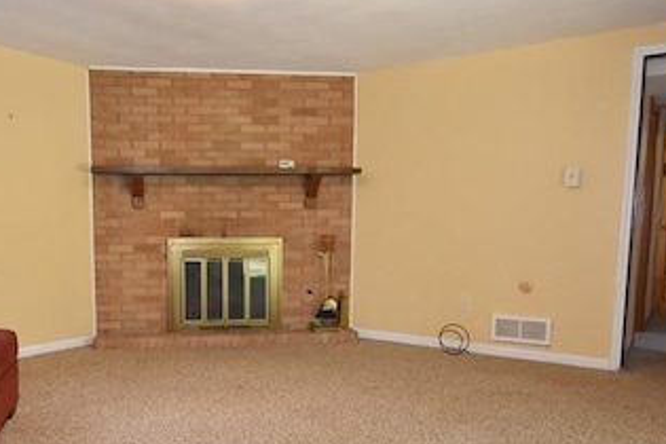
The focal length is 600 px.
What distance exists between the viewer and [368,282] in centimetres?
484

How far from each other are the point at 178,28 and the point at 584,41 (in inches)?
99.7

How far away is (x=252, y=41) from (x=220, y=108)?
32.0 inches

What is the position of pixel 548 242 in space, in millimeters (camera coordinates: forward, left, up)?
(4324, -1391, -158)

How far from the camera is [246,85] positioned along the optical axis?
15.1ft

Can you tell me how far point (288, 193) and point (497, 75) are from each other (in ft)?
5.45

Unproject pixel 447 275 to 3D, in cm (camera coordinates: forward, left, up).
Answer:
(459, -80, -42)

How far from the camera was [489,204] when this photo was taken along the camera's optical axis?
14.7ft

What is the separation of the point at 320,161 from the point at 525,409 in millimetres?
2407

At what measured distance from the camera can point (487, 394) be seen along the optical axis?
3432 millimetres

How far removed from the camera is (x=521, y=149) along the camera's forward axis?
4.39 meters

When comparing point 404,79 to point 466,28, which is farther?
point 404,79

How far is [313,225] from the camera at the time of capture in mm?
4808

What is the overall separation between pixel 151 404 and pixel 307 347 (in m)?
1.62

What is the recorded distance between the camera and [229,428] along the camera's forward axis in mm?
2691

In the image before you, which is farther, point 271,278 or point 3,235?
point 271,278

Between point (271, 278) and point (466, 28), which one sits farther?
point (271, 278)

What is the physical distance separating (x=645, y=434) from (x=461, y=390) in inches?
34.5

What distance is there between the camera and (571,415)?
124 inches

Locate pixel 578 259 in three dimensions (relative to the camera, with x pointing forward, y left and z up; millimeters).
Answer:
(4240, -1546, -265)

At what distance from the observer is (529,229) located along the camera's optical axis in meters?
4.38
